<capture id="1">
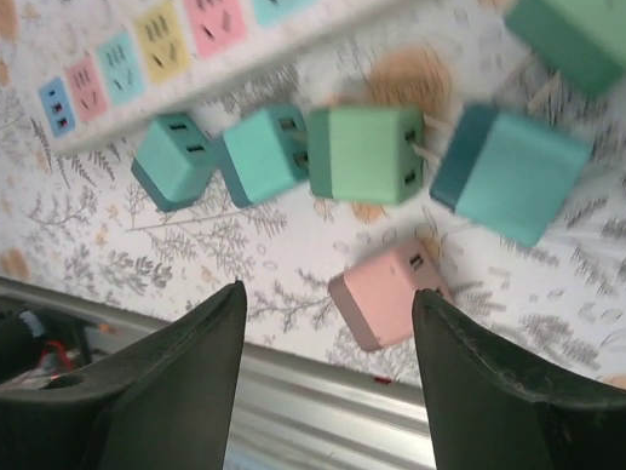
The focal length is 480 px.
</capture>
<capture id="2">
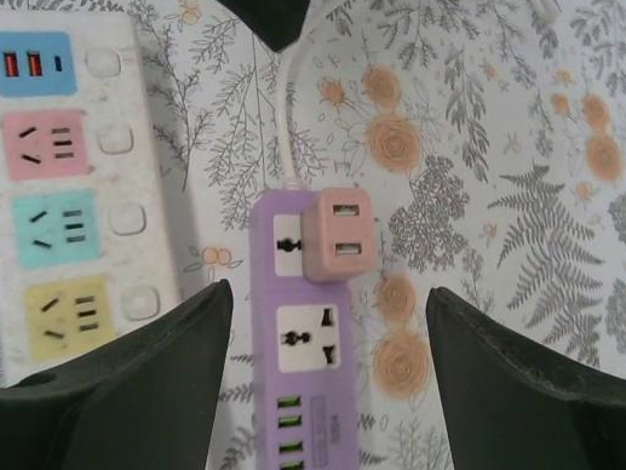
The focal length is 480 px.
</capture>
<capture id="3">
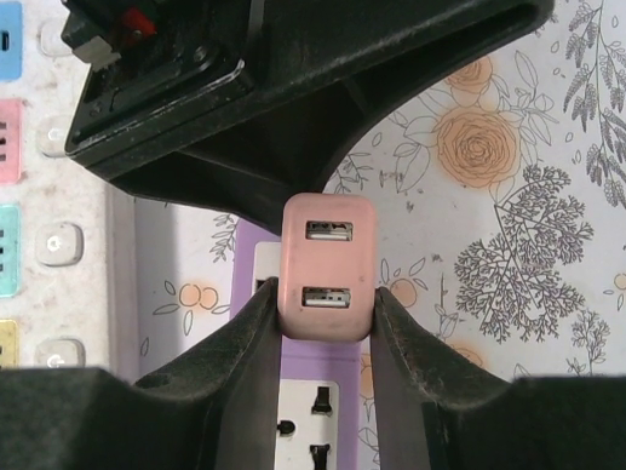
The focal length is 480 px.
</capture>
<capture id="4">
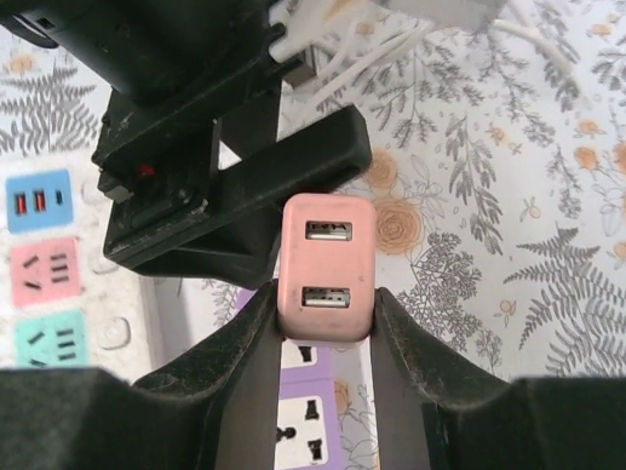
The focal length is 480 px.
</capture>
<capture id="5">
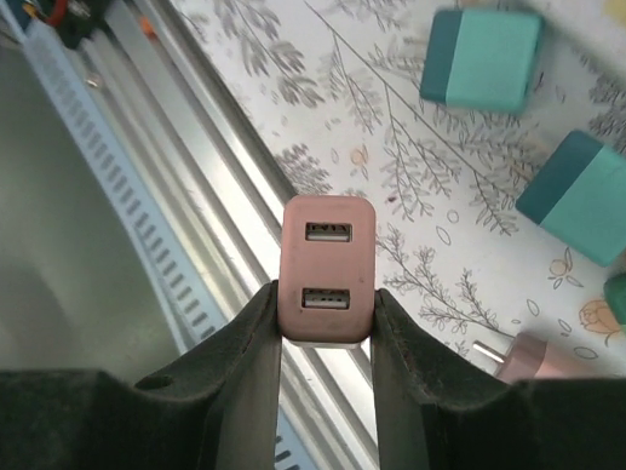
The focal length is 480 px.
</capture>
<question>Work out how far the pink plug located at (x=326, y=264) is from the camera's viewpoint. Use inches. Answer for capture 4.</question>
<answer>roughly 5.0 inches</answer>
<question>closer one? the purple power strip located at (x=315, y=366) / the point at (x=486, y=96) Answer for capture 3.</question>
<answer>the purple power strip located at (x=315, y=366)</answer>
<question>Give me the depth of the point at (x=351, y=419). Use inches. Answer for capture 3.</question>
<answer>roughly 6.6 inches</answer>
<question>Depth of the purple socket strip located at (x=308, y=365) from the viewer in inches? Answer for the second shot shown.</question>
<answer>roughly 9.8 inches</answer>
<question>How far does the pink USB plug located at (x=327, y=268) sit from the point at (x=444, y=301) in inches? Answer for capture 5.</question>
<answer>roughly 5.7 inches</answer>
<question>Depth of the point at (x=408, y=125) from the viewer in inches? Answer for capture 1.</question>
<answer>roughly 7.6 inches</answer>
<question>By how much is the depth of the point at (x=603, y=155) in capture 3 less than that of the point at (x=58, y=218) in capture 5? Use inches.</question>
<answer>7.8 inches</answer>
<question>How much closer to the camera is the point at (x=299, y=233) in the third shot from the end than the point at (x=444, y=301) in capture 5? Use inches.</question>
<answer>4.9 inches</answer>
